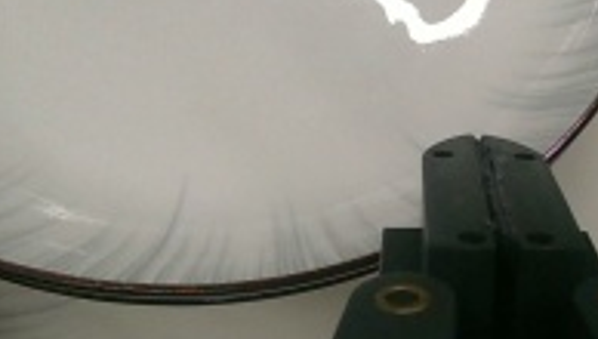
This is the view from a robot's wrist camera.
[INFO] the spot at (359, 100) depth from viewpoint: 17.2 cm
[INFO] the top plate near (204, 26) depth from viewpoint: 18.9 cm
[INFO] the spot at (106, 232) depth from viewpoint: 15.6 cm
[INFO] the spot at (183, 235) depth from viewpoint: 15.5 cm
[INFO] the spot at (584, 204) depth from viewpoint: 14.0 cm
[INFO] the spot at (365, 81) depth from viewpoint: 17.5 cm
